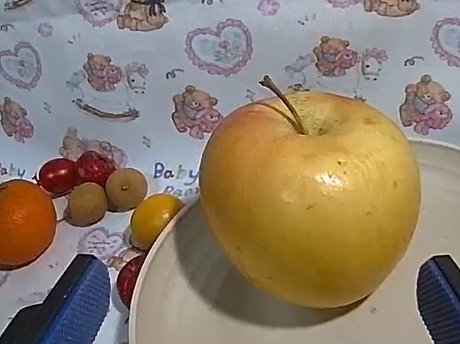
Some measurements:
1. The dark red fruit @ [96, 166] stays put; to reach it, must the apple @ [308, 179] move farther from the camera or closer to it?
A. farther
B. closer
A
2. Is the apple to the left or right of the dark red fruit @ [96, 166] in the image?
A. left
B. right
B
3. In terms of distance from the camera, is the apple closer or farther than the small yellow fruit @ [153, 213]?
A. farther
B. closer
B
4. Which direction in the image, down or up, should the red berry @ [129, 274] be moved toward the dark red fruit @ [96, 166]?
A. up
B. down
A
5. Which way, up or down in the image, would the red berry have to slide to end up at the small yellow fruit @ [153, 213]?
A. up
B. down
A
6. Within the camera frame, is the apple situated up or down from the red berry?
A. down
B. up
B
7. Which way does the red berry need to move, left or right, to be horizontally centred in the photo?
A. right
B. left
A
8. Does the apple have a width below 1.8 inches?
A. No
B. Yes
A
